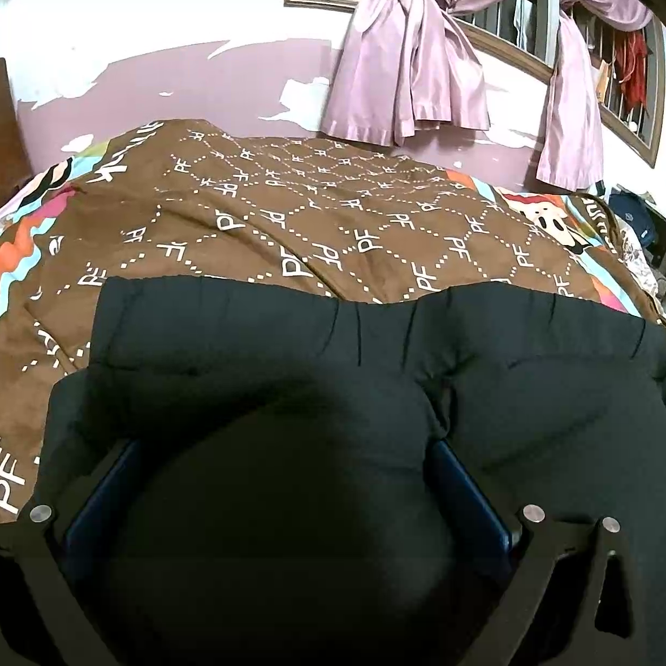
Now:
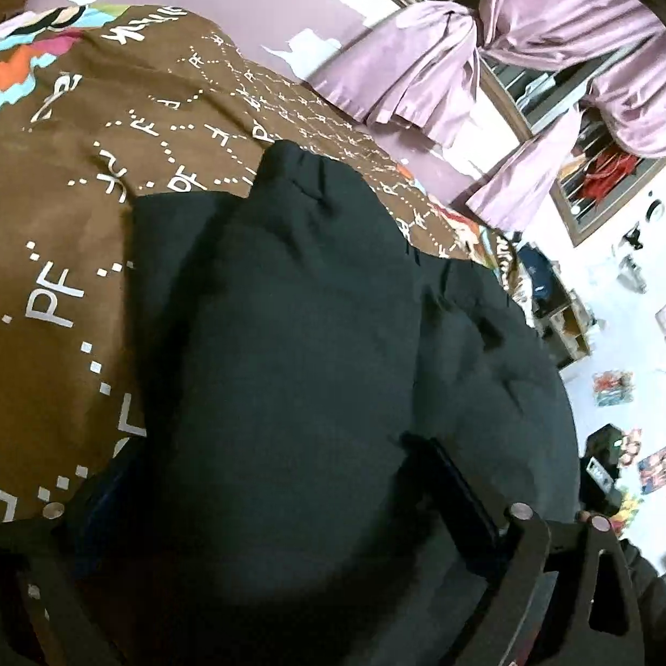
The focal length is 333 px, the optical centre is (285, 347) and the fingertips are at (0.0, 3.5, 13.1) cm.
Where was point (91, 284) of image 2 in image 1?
[29, 473]
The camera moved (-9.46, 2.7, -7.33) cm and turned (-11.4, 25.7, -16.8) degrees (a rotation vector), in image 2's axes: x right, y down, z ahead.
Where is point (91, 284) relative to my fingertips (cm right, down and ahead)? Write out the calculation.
In image 1: (29, 473)
Lens distortion: too large to triangulate
Depth ≈ 13.2 cm
Right of the camera ≈ -8.9 cm
Down from the camera ≈ -2.9 cm
From the fingertips = (right, down, depth) - fingertips = (-8.9, -2.9, 13.2) - (0.0, 3.5, 13.1) = (-8.9, -6.4, 0.1) cm
Between the fingers? no
